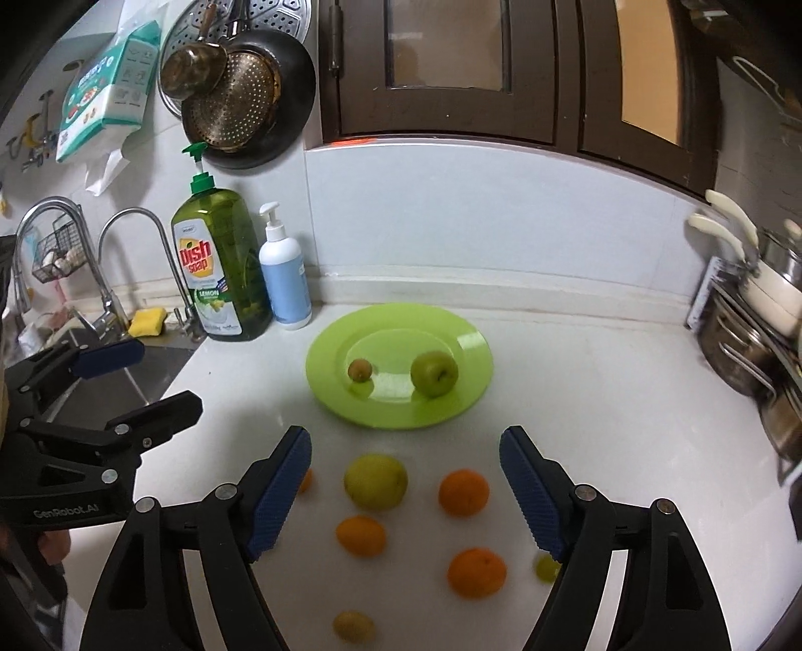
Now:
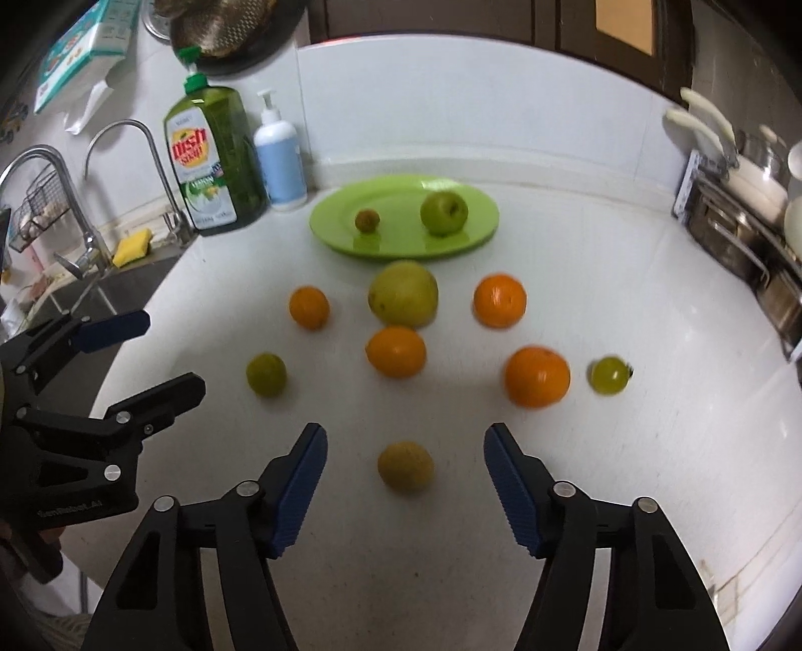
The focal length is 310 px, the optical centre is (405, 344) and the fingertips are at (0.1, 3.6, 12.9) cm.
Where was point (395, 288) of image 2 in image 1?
[364, 483]
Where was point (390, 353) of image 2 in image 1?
[355, 538]
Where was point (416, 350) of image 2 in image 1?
[378, 537]
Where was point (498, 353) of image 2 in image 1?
[452, 546]
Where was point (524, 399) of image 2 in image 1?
[463, 592]
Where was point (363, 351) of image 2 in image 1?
[334, 530]
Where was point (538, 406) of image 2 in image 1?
[476, 597]
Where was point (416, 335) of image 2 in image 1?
[380, 525]
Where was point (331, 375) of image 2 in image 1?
[306, 540]
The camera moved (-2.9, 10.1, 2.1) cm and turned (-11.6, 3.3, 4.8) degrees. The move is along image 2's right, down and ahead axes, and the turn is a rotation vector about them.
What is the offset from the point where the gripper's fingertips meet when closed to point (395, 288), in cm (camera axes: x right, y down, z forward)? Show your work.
In image 1: (364, 483)
Lens distortion: too large to triangulate
Estimated depth ≈ 20.8 cm
Right of the camera = (x − centre x) × depth ÷ focal length = (395 − 405) × 20.8 ÷ 310 = -0.7 cm
Down from the camera = (y − centre y) × depth ÷ focal length = (288 − 344) × 20.8 ÷ 310 = -3.8 cm
Offset = (right, down, depth) − fingertips = (-0.7, -3.8, 20.8) − (0.1, 3.6, 12.9) = (-0.8, -7.4, 7.9) cm
Between the fingers? no
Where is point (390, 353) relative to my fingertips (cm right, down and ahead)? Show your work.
In image 1: (355, 538)
Lens distortion: too large to triangulate
Estimated depth ≈ 19.3 cm
Right of the camera = (x − centre x) × depth ÷ focal length = (390 − 405) × 19.3 ÷ 310 = -0.9 cm
Down from the camera = (y − centre y) × depth ÷ focal length = (353 − 344) × 19.3 ÷ 310 = 0.6 cm
Offset = (right, down, depth) − fingertips = (-0.9, 0.6, 19.3) − (0.1, 3.6, 12.9) = (-1.0, -3.0, 6.4) cm
Between the fingers? no
